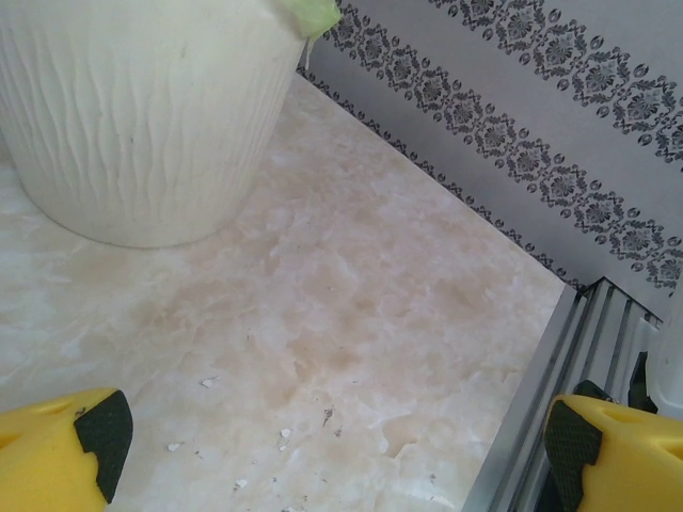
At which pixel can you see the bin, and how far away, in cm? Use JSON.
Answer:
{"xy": [139, 117], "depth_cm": 26.6}

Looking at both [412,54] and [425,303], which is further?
[412,54]

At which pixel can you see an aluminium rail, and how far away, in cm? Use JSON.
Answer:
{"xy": [555, 363], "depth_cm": 47.4}

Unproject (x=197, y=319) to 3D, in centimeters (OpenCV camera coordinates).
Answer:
(-11.6, 5.1, 35.8)

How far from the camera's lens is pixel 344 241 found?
1.562 feet

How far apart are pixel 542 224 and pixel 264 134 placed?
18.30 inches

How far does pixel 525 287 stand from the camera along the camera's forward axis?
1.756ft

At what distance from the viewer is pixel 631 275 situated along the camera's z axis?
58.5cm

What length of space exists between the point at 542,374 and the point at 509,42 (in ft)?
1.380

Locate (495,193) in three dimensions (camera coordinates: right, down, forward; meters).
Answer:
(0.251, -0.103, 0.651)

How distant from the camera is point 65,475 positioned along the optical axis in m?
0.073

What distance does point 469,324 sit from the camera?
1.517 ft

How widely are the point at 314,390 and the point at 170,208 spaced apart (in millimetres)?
194

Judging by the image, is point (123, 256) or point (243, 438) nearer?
point (243, 438)

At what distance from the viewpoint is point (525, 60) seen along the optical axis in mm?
543

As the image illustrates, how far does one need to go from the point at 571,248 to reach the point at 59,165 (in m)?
0.638

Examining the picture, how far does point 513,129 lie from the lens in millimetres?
592

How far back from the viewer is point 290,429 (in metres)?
0.328
